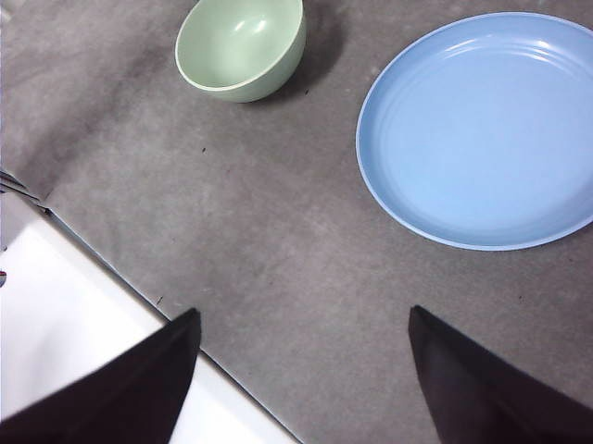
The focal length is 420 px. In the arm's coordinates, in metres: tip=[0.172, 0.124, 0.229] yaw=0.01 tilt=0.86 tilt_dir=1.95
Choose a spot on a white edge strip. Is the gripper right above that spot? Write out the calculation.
White edge strip: at (66, 305)
Where the gripper would land: (413, 371)
Offset right in the picture ≈ -0.341 m
Offset up in the picture ≈ 0.068 m
Picture right, in the arm's axes = (cos(yaw), sin(yaw)) = (cos(0.01), sin(0.01)) = (1.000, 0.010)
Picture up, in the arm's axes = (-sin(yaw), cos(yaw)) = (-0.010, 1.000)
Move = offset right · picture right + offset up · picture up = -0.341 · (1.000, 0.010) + 0.068 · (-0.010, 1.000) = (-0.342, 0.065) m
New position = tip + move = (0.172, 0.124) + (-0.342, 0.065) = (-0.170, 0.189) m
Distance to move = √((-0.342)² + 0.065²) = 0.348 m
Lined up (within 0.02 m)? 0.348 ≥ 0.02, so no
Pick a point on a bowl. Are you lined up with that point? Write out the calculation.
Bowl: at (242, 46)
Where the gripper would land: (413, 371)
Offset right in the picture ≈ -0.151 m
Offset up in the picture ≈ 0.341 m
Picture right, in the arm's axes = (cos(yaw), sin(yaw)) = (cos(0.01), sin(0.01)) = (1.000, 0.010)
Picture up, in the arm's axes = (-sin(yaw), cos(yaw)) = (-0.010, 1.000)
Move = offset right · picture right + offset up · picture up = -0.151 · (1.000, 0.010) + 0.341 · (-0.010, 1.000) = (-0.154, 0.339) m
New position = tip + move = (0.172, 0.124) + (-0.154, 0.339) = (0.018, 0.463) m
Distance to move = √((-0.154)² + 0.339²) = 0.372 m
Lined up (within 0.02 m)? 0.372 ≥ 0.02, so no
